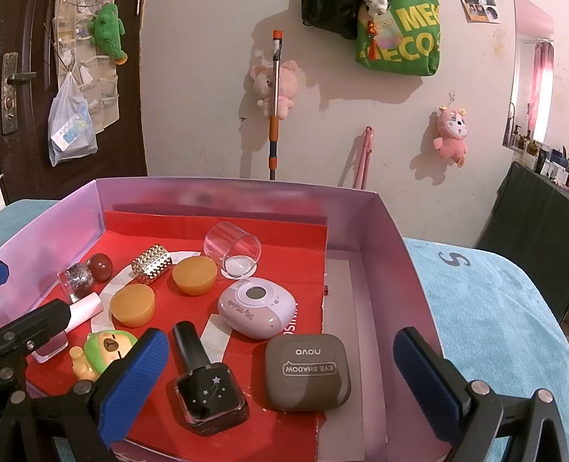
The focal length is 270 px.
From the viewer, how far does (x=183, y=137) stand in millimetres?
1186

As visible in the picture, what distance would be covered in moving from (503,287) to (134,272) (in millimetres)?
382

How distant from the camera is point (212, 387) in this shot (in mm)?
122

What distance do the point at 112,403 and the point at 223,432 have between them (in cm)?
8.5

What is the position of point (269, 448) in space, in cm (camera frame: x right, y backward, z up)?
(-0.7, -10.9, -11.3)

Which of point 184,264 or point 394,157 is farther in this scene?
point 394,157

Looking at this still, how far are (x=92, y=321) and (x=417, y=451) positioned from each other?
0.773ft

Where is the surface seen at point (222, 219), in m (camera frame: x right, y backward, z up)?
(-0.060, -0.261, 0.012)

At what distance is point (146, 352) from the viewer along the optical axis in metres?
0.08

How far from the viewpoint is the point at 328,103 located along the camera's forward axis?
102.8cm

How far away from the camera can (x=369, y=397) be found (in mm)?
139

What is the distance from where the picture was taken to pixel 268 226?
259 mm

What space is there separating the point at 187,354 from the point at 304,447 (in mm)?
87

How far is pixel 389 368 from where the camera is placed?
0.15 meters

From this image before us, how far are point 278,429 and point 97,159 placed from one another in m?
1.17

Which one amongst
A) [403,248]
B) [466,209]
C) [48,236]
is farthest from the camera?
[466,209]

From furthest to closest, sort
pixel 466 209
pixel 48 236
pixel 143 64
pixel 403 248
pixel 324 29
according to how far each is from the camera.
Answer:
pixel 466 209 > pixel 143 64 > pixel 324 29 > pixel 48 236 > pixel 403 248

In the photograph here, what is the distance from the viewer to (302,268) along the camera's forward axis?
0.24 metres

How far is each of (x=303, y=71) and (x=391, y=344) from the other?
3.584ft

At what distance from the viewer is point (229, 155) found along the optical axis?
1207 millimetres

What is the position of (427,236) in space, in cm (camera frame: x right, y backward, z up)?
(72.9, -125.9, -1.7)

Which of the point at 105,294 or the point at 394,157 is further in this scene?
the point at 394,157

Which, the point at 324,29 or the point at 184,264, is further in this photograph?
the point at 324,29
